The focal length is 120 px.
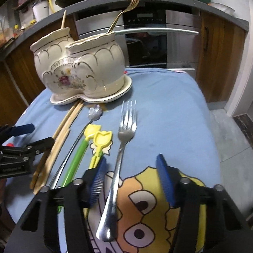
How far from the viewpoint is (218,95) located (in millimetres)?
705

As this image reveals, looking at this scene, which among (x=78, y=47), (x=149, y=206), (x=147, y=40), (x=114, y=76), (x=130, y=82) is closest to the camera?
(x=149, y=206)

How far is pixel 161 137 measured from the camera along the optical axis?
14.8 centimetres

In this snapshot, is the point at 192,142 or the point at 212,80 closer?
the point at 192,142

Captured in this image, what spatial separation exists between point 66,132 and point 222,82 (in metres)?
0.954

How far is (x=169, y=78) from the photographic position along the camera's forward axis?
0.233m

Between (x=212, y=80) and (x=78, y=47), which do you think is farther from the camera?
(x=212, y=80)

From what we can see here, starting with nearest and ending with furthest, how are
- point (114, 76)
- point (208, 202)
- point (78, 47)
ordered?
1. point (208, 202)
2. point (78, 47)
3. point (114, 76)

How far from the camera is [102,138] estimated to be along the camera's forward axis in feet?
0.522

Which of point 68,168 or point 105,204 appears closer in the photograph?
point 105,204

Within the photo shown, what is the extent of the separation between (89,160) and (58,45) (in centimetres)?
18.7

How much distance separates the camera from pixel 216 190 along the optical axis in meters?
0.058

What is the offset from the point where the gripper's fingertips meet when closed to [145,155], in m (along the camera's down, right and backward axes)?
(-0.005, 0.015, -0.007)

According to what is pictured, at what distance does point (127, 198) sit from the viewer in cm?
10.6

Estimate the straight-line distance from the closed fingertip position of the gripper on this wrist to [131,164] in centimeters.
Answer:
0.5

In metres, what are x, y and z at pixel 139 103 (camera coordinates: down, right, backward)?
(-0.039, 0.021, -0.198)

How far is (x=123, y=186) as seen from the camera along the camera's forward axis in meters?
0.115

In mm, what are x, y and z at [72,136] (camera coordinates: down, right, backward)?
(15, -84, -172)

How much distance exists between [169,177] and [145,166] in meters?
0.048

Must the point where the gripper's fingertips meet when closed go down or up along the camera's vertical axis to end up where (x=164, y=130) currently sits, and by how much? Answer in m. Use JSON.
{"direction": "up", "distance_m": 0.033}

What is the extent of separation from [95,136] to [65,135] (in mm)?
54

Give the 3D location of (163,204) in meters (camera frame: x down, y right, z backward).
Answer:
(0.076, 0.035, -0.095)

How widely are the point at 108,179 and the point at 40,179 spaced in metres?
0.103

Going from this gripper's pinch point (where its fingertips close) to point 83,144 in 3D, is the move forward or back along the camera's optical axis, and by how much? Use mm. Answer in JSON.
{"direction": "forward", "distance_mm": 27}

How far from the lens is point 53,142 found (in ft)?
0.536

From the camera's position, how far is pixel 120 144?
5.97 inches

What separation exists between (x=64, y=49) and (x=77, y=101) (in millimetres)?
111
